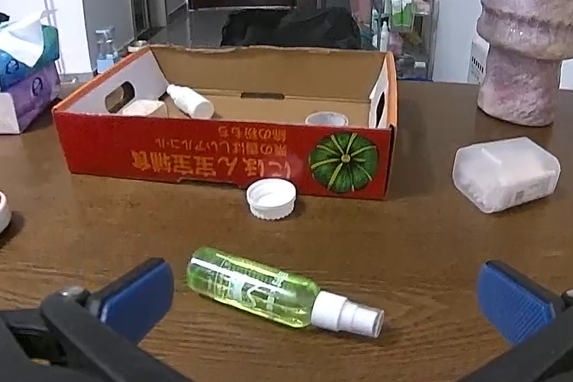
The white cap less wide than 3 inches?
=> Yep.
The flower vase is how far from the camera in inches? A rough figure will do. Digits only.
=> 20
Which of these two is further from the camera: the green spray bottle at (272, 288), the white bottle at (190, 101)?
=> white bottle
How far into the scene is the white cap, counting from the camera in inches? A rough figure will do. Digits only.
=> 16
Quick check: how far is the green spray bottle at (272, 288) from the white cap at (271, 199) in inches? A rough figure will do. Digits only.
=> 5
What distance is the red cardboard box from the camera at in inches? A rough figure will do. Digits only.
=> 16
